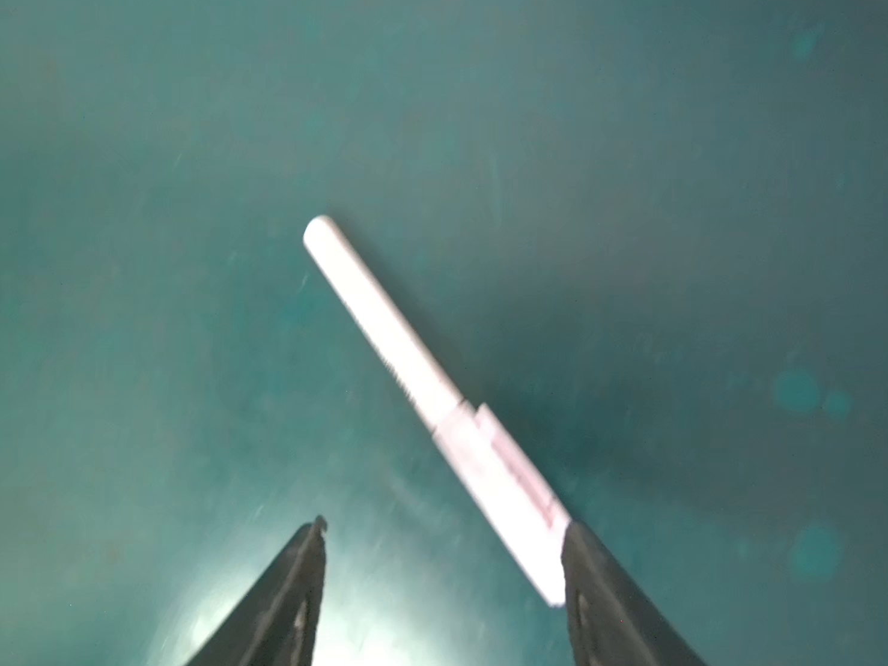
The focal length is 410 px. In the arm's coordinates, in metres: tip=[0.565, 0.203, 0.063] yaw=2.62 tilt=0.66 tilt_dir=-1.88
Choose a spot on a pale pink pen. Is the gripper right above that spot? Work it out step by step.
Pale pink pen: pixel (387, 323)
Spot straight below the gripper: (458, 500)
Error right in the picture ≈ -0.021 m
Error up in the picture ≈ 0.055 m
Picture right, in the arm's axes = (cos(yaw), sin(yaw)) = (cos(2.62), sin(2.62)) = (-0.867, 0.498)
Picture up, in the arm's axes = (-sin(yaw), cos(yaw)) = (-0.498, -0.867)
Move = error right × picture right + error up × picture up = -0.021 × (-0.867, 0.498) + 0.055 × (-0.498, -0.867) = (-0.009, -0.058) m
New position = tip + move = (0.565, 0.203) + (-0.009, -0.058) = (0.556, 0.145) m
Distance to move = √((-0.009)² + (-0.058)²) = 0.059 m
Lined up (within 0.02 m)? 0.059 ≥ 0.02, so no
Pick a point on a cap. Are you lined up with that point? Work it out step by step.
Cap: pixel (500, 478)
Spot straight below the gripper: (458, 500)
Error right in the picture ≈ 0.014 m
Error up in the picture ≈ 0.009 m
Picture right, in the arm's axes = (cos(yaw), sin(yaw)) = (cos(2.62), sin(2.62)) = (-0.867, 0.498)
Picture up, in the arm's axes = (-sin(yaw), cos(yaw)) = (-0.498, -0.867)
Move = error right × picture right + error up × picture up = 0.014 × (-0.867, 0.498) + 0.009 × (-0.498, -0.867) = (-0.017, -0.001) m
New position = tip + move = (0.565, 0.203) + (-0.017, -0.001) = (0.548, 0.202) m
Distance to move = √((-0.017)² + (-0.001)²) = 0.017 m
Lined up (within 0.02 m)? 0.017 < 0.02, so yes
